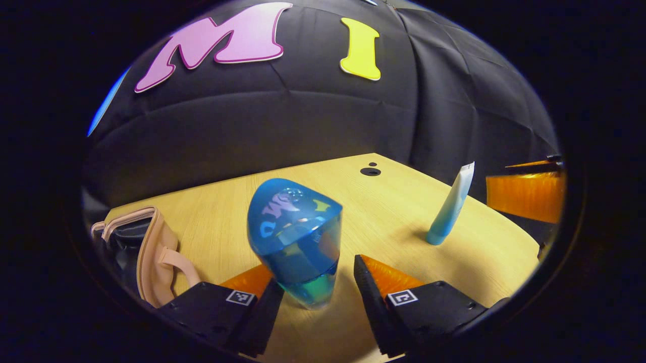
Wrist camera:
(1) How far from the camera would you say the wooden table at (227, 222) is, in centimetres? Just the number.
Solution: 23.4
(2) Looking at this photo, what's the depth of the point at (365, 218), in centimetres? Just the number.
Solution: 25.3
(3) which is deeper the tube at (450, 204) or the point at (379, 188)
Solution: point at (379, 188)
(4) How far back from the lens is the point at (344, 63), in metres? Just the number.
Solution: 0.315
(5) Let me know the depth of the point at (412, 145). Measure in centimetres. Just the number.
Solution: 61.4
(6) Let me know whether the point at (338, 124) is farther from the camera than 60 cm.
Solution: No.
